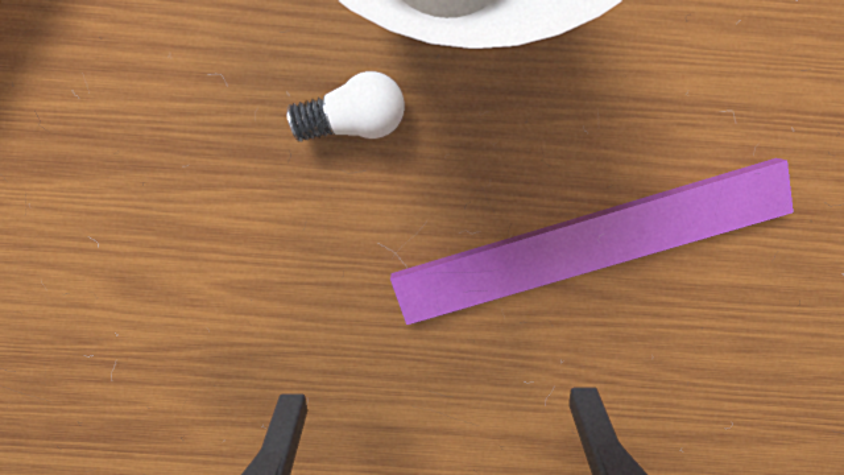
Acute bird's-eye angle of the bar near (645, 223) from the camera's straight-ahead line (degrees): 73
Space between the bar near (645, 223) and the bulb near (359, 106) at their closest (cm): 5
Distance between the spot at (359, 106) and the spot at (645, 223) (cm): 12
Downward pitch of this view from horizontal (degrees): 73
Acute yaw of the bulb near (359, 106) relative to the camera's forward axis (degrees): 78
